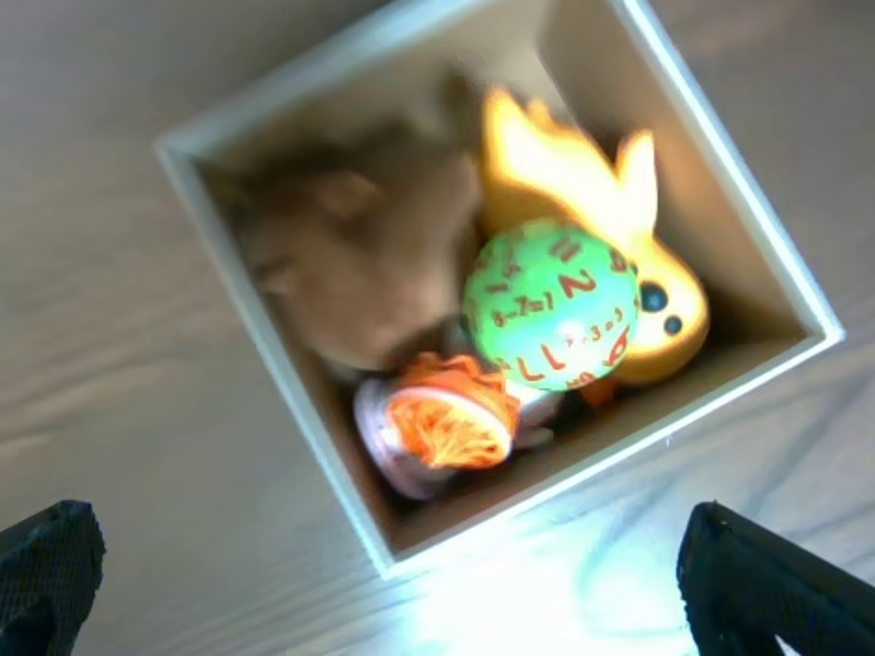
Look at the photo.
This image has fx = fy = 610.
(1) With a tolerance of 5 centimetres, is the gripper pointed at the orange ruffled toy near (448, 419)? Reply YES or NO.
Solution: NO
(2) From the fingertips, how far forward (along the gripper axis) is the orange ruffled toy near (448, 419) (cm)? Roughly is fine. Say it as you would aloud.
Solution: Twelve centimetres
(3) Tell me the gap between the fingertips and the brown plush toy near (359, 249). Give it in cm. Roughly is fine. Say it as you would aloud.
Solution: Seventeen centimetres
